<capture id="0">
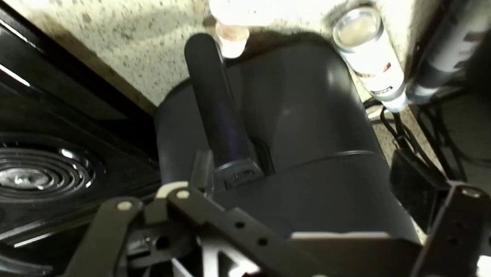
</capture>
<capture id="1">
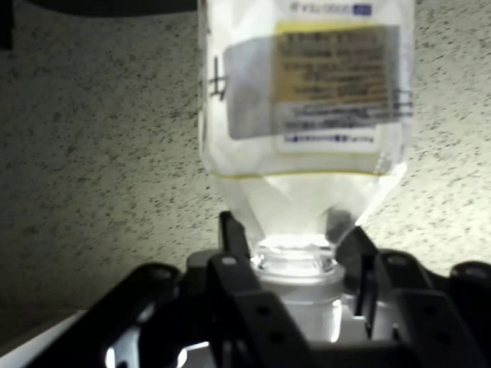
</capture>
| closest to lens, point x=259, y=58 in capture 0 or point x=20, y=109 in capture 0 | Point x=20, y=109 in capture 0. |
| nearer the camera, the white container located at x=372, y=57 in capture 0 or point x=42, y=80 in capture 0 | Point x=42, y=80 in capture 0. |
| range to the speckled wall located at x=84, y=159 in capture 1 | 17.8 inches. |
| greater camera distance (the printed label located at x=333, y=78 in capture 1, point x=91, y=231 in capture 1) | Point x=91, y=231 in capture 1. |
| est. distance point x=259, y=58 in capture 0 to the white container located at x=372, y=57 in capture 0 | 4.9 inches. |
